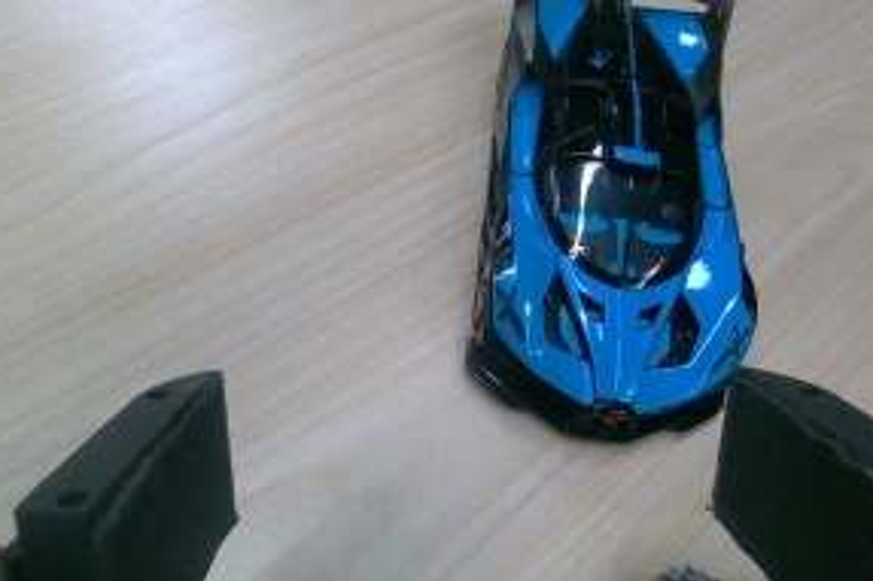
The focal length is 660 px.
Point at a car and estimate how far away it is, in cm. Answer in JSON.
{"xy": [612, 296], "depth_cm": 15.9}
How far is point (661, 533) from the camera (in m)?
0.16
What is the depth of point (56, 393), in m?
0.16
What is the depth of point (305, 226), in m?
0.19
